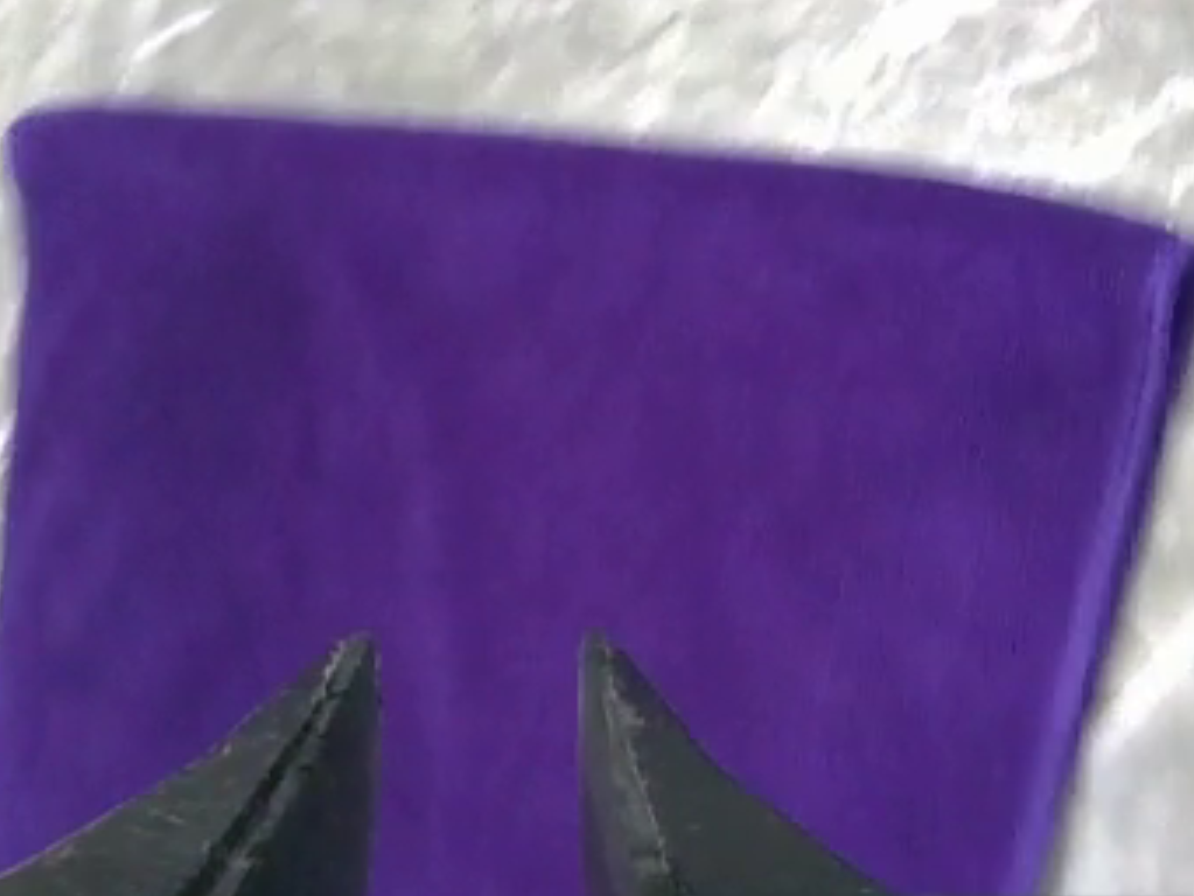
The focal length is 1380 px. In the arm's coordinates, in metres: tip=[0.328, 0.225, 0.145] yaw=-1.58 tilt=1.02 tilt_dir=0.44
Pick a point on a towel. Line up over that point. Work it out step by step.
Towel: pixel (810, 428)
Going straight down, the gripper lands at: (881, 610)
Error right in the image ~ -0.013 m
Error up in the image ~ 0.033 m
Image right, in the arm's axes = (cos(yaw), sin(yaw)) = (cos(-1.58), sin(-1.58)) = (-0.009, -1.000)
Image up, in the arm's axes = (-sin(yaw), cos(yaw)) = (1.000, -0.009)
Move = error right * image right + error up * image up = -0.013 * (-0.009, -1.000) + 0.033 * (1.000, -0.009) = (0.033, 0.013) m
Goal = tip + move = (0.328, 0.225) + (0.033, 0.013) = (0.361, 0.238) m
Distance to move = sqrt(0.033**2 + 0.013**2) = 0.035 m
Lined up before the move (within 0.02 m)? 0.035 >= 0.02, so no
